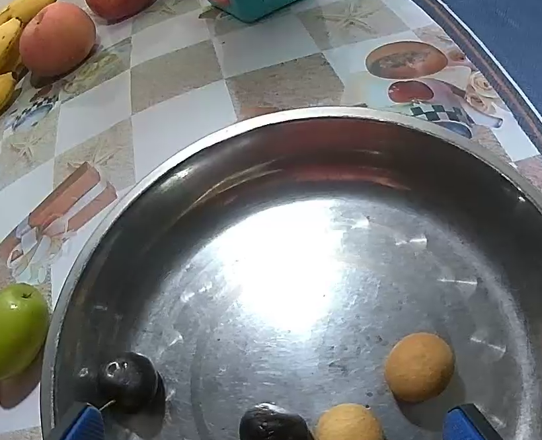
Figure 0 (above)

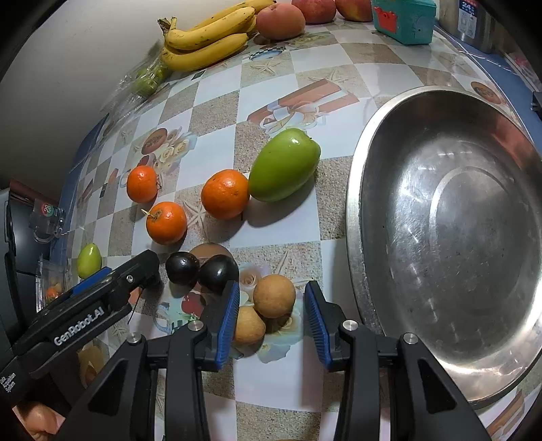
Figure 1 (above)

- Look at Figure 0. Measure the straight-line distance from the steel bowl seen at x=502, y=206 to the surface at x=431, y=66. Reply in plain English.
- Between the steel bowl seen at x=502, y=206 and the surface at x=431, y=66, the distance is 0.120 m.
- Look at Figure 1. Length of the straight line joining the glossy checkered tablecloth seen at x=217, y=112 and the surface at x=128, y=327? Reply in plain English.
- The Euclidean distance from the glossy checkered tablecloth seen at x=217, y=112 to the surface at x=128, y=327 measures 0.265 m.
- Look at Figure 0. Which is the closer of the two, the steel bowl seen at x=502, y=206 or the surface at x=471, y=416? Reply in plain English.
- Of the steel bowl seen at x=502, y=206 and the surface at x=471, y=416, the one in front from the camera's view is the surface at x=471, y=416.
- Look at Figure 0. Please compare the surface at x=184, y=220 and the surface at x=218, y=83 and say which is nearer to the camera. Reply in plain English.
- From the camera's viewpoint, the closer of the surface at x=184, y=220 and the surface at x=218, y=83 is the surface at x=184, y=220.
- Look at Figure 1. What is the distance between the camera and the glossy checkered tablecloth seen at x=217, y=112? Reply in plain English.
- From the lens, the glossy checkered tablecloth seen at x=217, y=112 is about 0.202 m away.
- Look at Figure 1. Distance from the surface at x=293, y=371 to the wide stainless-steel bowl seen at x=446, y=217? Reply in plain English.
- The direct distance between the wide stainless-steel bowl seen at x=446, y=217 and the surface at x=293, y=371 works out to 0.152 m.
